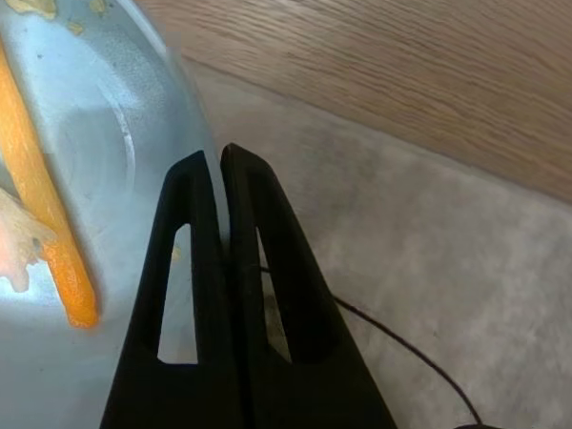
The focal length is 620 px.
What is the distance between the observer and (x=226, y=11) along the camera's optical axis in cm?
71.7

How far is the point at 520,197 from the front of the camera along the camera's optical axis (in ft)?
2.67

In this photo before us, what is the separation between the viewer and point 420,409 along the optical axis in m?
0.90

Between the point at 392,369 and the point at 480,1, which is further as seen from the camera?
the point at 392,369

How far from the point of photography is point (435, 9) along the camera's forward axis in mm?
737

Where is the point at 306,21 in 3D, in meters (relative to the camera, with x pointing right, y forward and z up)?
(0.020, 0.728, 0.225)

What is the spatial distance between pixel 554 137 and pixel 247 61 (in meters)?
0.37

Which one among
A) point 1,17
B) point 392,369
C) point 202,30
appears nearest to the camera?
point 1,17

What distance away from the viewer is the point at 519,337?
0.87m

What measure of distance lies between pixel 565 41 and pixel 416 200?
241 millimetres

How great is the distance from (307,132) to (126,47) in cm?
64.7

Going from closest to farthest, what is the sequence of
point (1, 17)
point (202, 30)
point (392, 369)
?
point (1, 17), point (202, 30), point (392, 369)

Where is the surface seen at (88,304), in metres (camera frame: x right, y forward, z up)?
(-0.049, 0.147, -0.022)

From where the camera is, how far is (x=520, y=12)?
0.75 meters

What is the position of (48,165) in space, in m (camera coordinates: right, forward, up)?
(-0.059, 0.145, 0.012)

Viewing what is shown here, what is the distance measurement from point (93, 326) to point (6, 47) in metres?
0.07

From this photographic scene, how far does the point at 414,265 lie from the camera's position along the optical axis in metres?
0.83

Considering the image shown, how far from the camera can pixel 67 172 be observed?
0.477 ft

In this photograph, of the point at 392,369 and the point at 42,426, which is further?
the point at 392,369

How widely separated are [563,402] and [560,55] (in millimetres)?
451

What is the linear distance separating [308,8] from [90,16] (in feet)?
2.06

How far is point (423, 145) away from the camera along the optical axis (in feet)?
2.57

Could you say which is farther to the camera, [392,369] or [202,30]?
[392,369]
